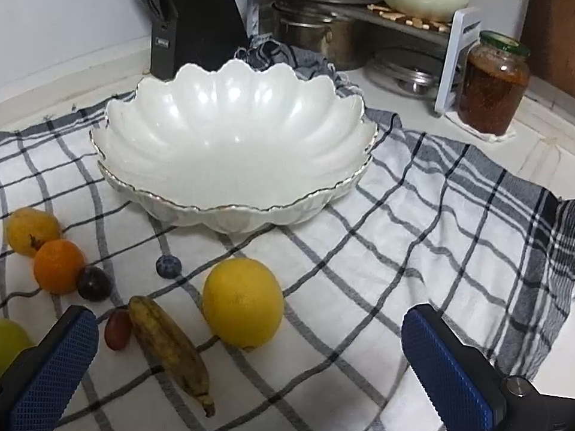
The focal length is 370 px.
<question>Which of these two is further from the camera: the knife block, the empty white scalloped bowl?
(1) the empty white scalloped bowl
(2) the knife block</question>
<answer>2</answer>
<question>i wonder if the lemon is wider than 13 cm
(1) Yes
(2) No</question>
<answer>2</answer>
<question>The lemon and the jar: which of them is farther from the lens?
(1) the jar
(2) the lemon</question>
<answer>1</answer>
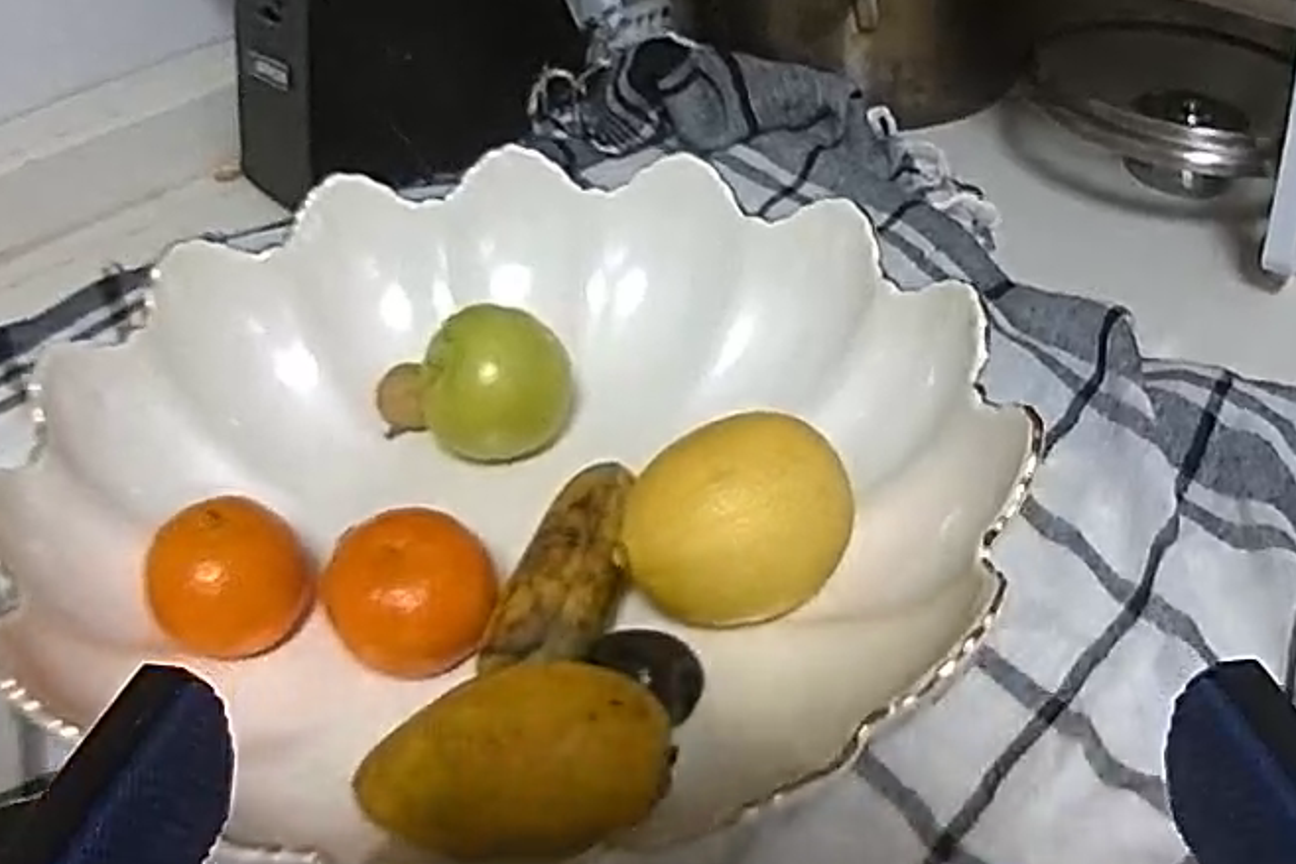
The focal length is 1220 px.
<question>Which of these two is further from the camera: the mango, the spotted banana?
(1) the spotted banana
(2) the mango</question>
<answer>1</answer>
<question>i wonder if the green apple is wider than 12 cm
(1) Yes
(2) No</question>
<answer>2</answer>
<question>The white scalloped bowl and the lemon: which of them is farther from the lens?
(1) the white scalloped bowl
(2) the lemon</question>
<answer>1</answer>
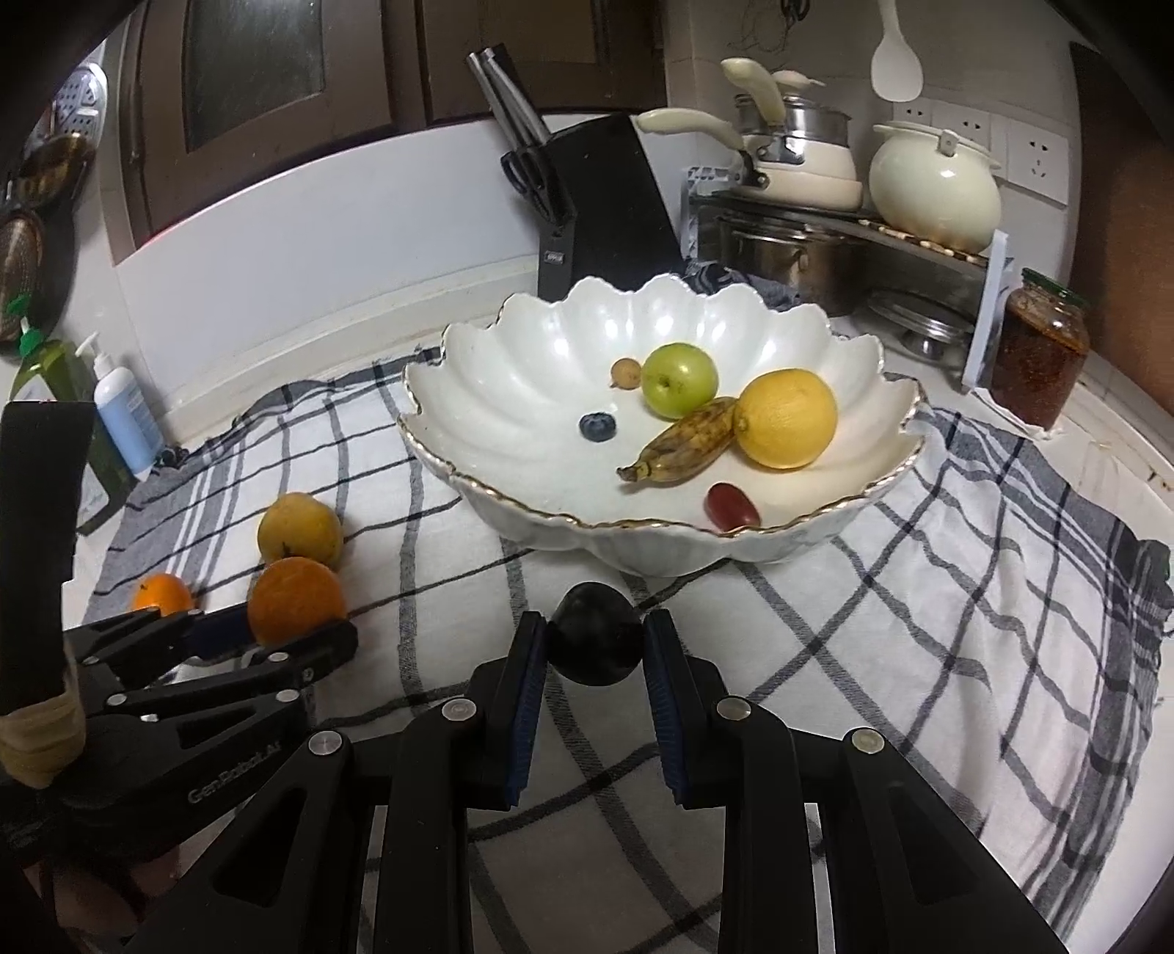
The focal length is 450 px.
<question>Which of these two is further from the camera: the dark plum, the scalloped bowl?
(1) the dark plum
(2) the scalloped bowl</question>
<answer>2</answer>
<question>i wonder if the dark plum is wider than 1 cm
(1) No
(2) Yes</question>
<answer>2</answer>
